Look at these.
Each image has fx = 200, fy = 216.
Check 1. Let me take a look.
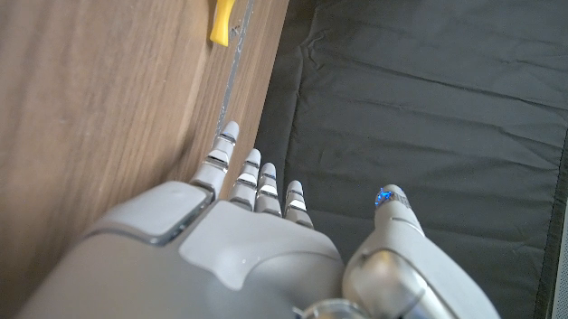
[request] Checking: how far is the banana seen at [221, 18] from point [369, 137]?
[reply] 444 millimetres
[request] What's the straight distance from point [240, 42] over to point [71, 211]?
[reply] 230 millimetres
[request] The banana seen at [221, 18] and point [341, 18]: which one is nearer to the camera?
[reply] the banana seen at [221, 18]
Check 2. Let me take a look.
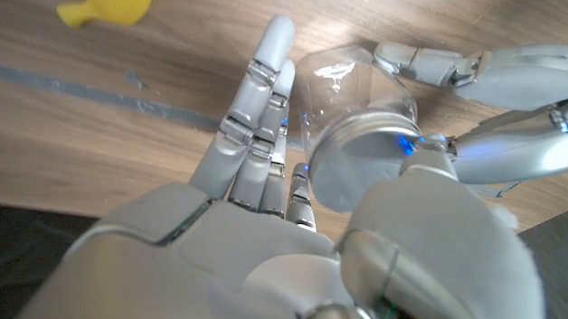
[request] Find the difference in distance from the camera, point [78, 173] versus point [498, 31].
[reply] 100 millimetres
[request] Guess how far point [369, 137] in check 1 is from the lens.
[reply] 517 millimetres
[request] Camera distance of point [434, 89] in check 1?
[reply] 527 millimetres
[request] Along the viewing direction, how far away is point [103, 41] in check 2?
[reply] 200 millimetres
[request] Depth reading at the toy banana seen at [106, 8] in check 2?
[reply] 181 millimetres
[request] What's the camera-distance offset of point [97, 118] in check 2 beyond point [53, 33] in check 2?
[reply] 48 millimetres
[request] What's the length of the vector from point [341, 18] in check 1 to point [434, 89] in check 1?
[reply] 294 millimetres
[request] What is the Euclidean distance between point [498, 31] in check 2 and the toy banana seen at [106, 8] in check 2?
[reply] 358 millimetres
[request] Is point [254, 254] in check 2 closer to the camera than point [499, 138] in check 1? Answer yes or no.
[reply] yes
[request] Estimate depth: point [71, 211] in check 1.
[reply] 91 millimetres
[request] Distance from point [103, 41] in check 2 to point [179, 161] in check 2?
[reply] 138 millimetres
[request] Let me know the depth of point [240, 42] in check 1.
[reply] 255 millimetres
